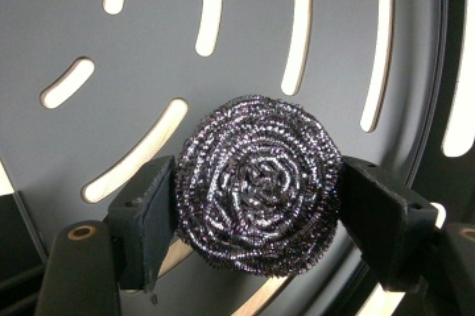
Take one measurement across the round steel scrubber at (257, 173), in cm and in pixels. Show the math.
Physical span ≈ 5.1 cm
Edge pixels: (251, 273), (263, 96)
Span in the image = √((263 - 251)² + (273 - 96)²) = 177 px
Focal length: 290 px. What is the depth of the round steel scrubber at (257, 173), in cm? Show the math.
Distance from the camera = focal length × physical span / span in the image = 290 × 5.1 / 177 = 8.4 cm
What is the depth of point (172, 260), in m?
0.121
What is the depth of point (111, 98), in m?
0.118
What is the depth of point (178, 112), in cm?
12.2
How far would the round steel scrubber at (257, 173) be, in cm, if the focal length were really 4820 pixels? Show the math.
Distance from the camera = focal length × physical span / span in the image = 4820 × 5.1 / 177 = 138.9 cm
